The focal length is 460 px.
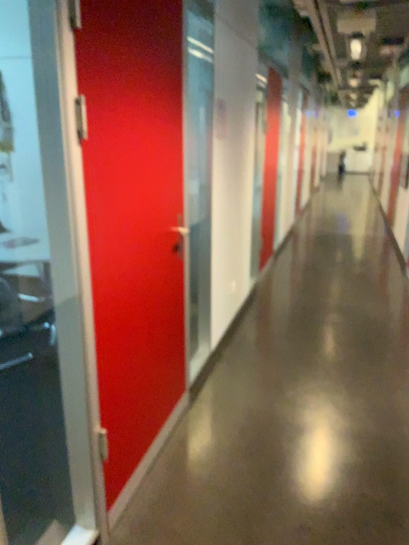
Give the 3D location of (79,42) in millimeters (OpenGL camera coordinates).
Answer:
(-362, 650, -1339)

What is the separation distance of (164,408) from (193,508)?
0.51 m

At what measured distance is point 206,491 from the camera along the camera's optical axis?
79.1 inches

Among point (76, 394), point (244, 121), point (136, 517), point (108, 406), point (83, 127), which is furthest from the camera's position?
point (244, 121)

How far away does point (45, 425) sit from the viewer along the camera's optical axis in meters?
2.52

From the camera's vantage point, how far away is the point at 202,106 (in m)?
2.66

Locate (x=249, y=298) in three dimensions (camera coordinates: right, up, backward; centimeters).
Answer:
(41, -28, -412)

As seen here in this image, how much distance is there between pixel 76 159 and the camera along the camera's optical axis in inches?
54.4

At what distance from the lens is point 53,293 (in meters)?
1.48

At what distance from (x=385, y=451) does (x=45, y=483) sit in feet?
5.40

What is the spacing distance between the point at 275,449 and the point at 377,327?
1783 mm

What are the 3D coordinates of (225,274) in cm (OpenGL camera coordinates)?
(16, -6, -341)

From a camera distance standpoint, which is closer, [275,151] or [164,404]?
[164,404]

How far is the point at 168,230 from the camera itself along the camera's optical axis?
2.16 meters

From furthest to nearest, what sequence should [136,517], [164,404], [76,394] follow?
[164,404]
[136,517]
[76,394]

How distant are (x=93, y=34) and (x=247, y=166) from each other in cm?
227

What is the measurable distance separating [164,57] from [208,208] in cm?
113

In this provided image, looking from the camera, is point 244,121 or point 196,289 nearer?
point 196,289

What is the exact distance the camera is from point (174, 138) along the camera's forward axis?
2.13m

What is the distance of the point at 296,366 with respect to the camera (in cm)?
308

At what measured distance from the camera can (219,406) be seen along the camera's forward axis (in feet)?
8.66

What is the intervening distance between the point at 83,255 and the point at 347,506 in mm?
1499

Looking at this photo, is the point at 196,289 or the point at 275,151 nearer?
the point at 196,289
